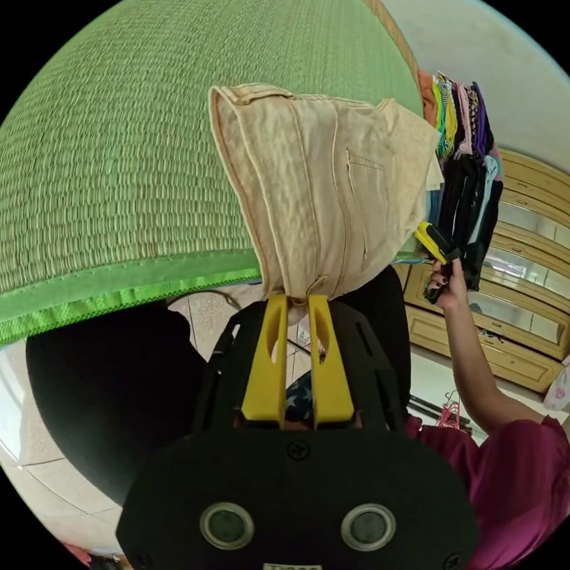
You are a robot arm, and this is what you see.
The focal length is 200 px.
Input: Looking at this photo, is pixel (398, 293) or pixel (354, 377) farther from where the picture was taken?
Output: pixel (398, 293)
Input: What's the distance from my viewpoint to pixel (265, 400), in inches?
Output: 2.5
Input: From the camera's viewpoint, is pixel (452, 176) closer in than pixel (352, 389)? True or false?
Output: false
